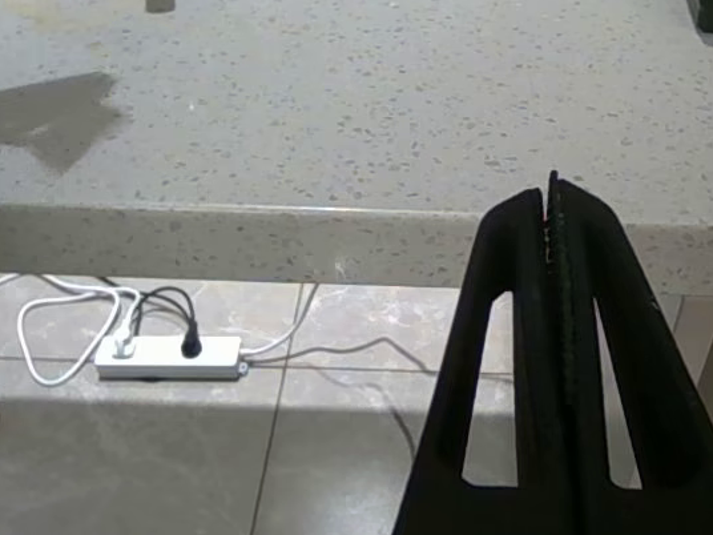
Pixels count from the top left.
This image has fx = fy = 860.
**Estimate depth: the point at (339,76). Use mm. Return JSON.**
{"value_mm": 380}

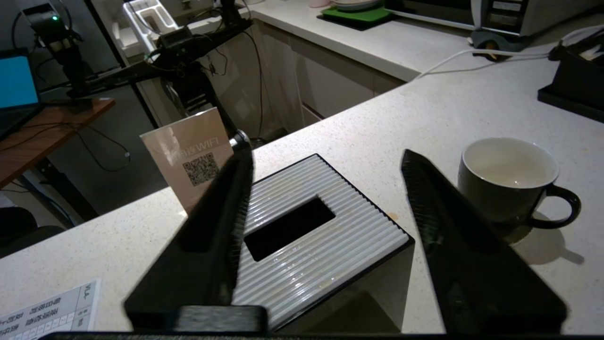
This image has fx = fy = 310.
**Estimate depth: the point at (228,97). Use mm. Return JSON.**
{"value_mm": 1713}

